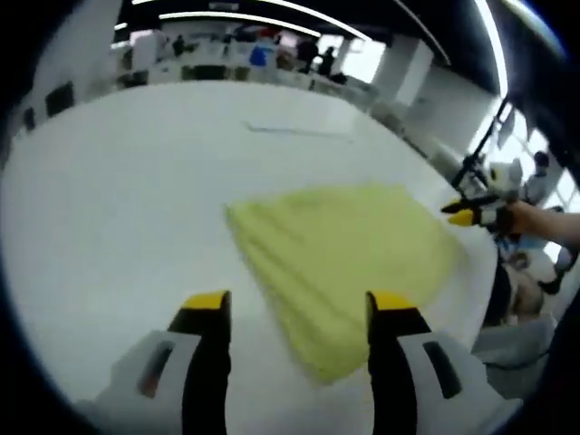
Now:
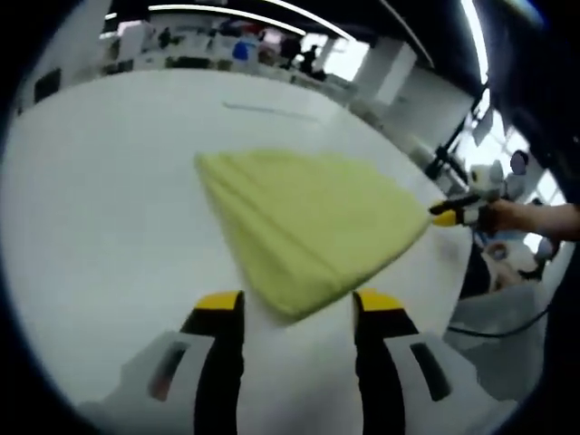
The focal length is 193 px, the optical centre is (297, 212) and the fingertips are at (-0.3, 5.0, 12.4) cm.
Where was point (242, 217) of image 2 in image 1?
[273, 278]
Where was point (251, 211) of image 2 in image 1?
[281, 270]
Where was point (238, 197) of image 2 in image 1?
[268, 254]
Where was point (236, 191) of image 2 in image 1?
[266, 248]
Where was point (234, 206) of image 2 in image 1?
[265, 266]
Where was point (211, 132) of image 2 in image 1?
[236, 169]
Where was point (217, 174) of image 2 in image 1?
[249, 232]
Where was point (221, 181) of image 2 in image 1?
[252, 239]
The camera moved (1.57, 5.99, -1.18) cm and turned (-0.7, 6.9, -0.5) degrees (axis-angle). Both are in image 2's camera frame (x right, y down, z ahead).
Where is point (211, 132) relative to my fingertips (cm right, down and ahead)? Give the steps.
Same point in image 1: (236, 169)
Lens distortion: too large to triangulate
Depth by eye ≈ 27.3 cm
Right of the camera ≈ -13.9 cm
Down from the camera ≈ -12.9 cm
From the fingertips = (right, down, depth) - fingertips = (-13.9, -12.9, 27.3) - (-0.3, 5.0, 12.4) = (-13.6, -17.9, 14.9) cm
Would closing now pinch that exact spot? no
